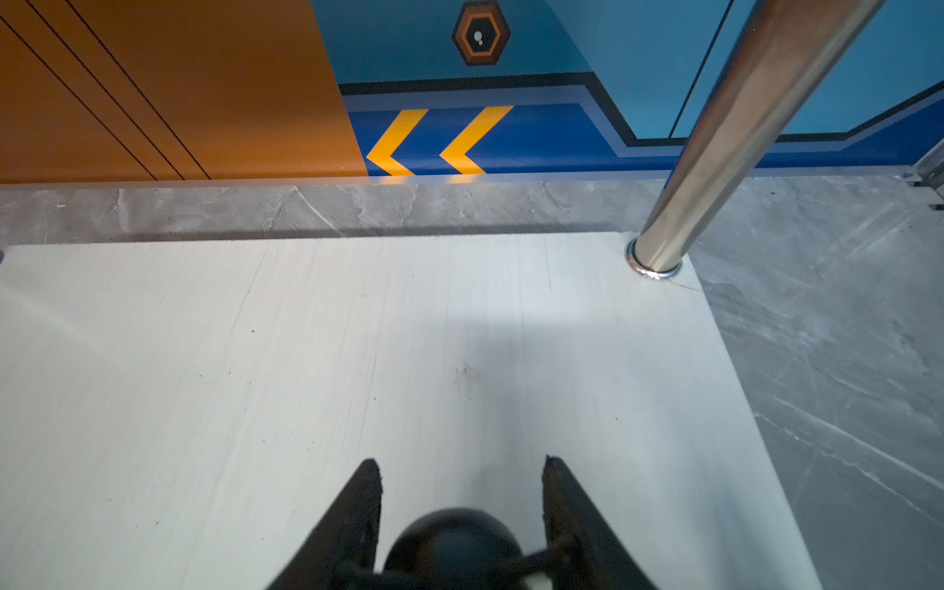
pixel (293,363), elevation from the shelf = 0 in
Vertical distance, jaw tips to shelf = 2 in
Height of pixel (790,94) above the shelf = 4 in
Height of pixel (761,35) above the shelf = 4 in
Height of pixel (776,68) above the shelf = 4 in
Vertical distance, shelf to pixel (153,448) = 0 in
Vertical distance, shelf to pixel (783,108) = 4 in
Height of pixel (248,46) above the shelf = 2 in
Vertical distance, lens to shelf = 6 in
